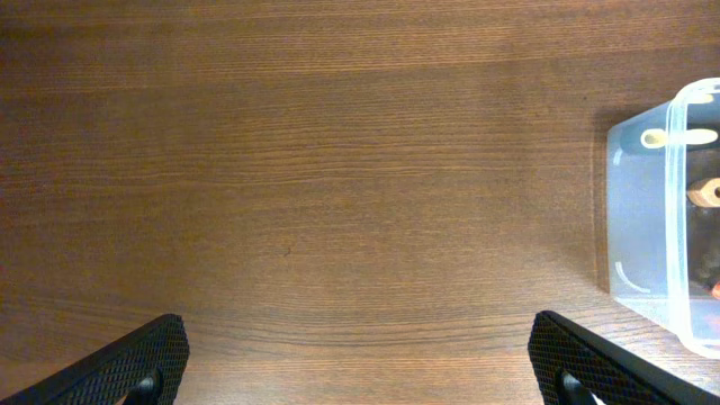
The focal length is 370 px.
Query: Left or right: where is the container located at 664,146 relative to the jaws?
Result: The answer is right.
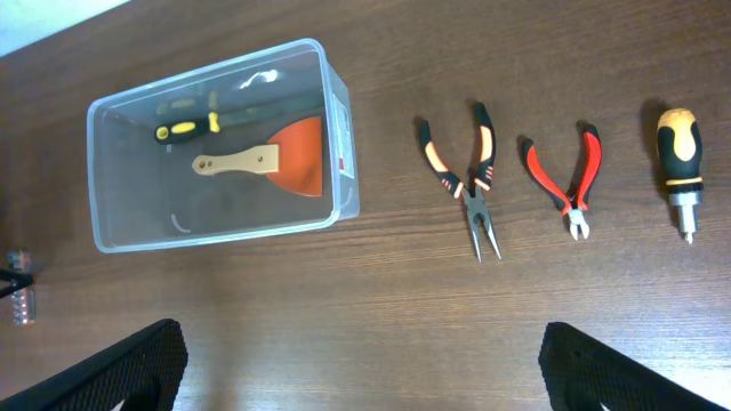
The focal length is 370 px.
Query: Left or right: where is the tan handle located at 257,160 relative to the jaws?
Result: The answer is left.
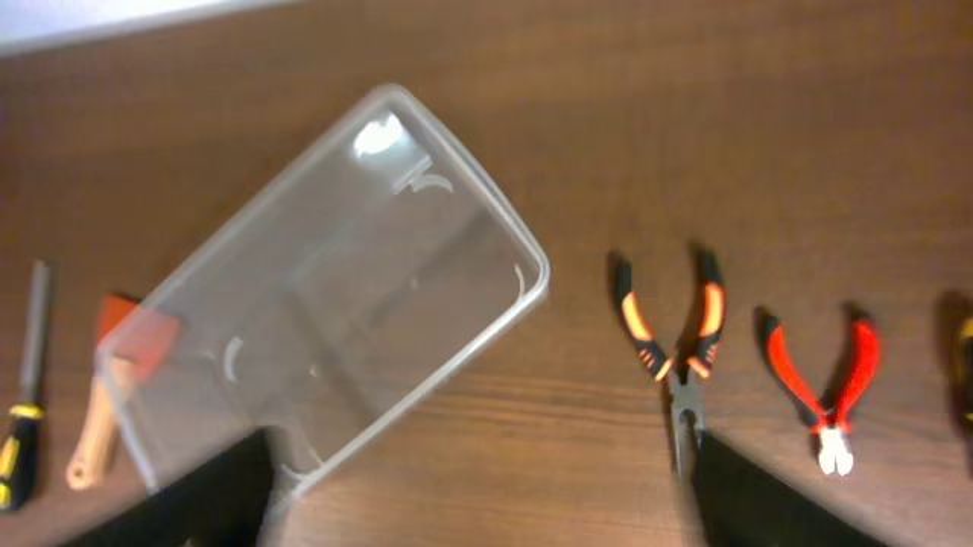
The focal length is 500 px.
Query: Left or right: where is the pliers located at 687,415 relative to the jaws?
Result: The answer is right.
